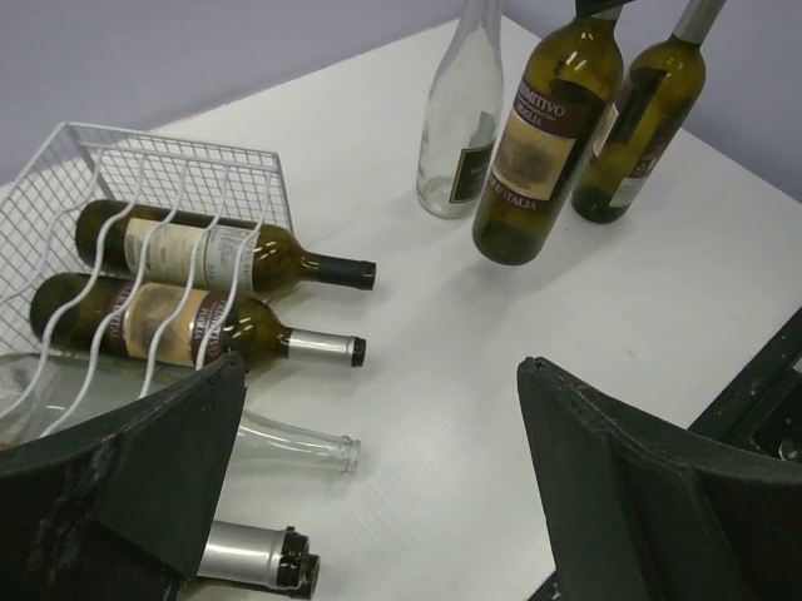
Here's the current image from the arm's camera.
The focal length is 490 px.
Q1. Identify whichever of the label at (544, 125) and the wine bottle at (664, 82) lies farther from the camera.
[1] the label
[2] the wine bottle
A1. 2

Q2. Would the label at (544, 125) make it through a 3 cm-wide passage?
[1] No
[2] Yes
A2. 1

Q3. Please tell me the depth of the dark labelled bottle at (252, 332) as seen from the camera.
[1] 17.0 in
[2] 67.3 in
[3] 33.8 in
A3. 1

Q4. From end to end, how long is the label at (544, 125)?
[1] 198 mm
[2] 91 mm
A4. 2

